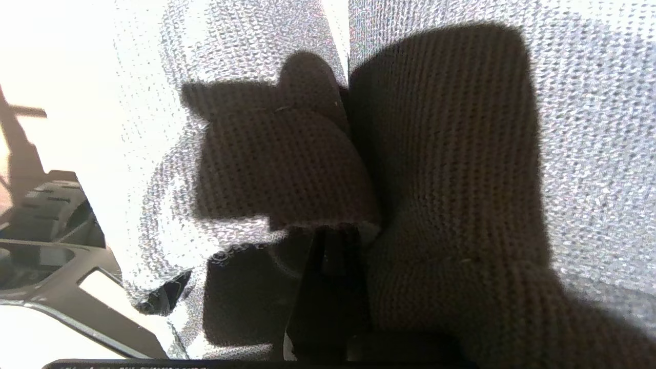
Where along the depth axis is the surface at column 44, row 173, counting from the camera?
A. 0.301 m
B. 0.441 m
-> B
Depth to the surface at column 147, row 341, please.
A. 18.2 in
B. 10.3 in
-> B
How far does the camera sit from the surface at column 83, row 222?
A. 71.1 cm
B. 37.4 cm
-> B
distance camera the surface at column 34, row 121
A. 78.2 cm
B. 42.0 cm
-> B
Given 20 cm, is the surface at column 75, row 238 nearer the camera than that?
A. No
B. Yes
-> A
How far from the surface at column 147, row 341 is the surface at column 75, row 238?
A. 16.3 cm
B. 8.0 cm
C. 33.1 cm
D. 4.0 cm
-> A
